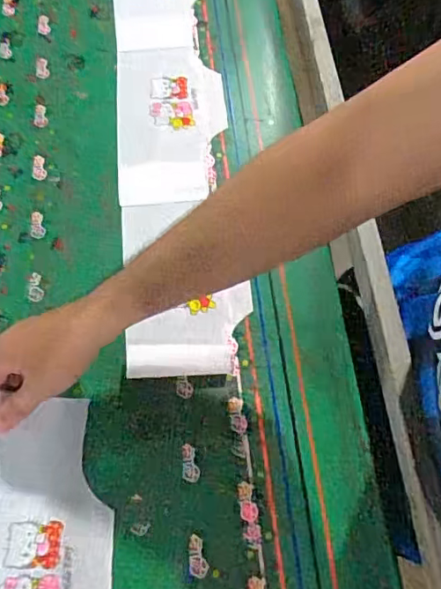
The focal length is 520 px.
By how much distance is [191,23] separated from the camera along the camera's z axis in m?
0.696

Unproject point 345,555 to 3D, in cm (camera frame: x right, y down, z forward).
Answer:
(11.7, 24.1, 52.3)

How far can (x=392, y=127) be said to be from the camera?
1.052ft

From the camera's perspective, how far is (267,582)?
1.623 ft

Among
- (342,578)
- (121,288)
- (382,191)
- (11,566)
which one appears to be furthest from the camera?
(342,578)

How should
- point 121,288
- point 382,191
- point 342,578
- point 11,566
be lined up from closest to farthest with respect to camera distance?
point 382,191 < point 121,288 < point 11,566 < point 342,578

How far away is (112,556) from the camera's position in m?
0.498

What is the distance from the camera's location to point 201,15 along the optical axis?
70.1 cm

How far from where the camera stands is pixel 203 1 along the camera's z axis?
0.706 meters

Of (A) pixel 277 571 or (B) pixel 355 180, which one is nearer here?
(B) pixel 355 180

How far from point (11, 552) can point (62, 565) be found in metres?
0.046

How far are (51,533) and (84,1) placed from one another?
2.212 ft

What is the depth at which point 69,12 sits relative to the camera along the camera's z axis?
70.4 centimetres

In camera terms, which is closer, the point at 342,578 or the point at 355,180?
the point at 355,180

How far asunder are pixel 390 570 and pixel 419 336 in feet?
0.736

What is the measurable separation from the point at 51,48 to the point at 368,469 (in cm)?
65.2

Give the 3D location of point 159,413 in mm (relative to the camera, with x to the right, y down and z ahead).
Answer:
(-61, 114, 533)

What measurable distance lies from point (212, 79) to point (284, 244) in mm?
370

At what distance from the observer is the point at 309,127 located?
0.367 meters

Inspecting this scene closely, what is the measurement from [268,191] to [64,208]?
311 millimetres

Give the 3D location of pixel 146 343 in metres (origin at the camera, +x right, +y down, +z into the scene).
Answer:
(-0.076, 0.047, 0.542)

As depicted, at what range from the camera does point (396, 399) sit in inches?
21.91
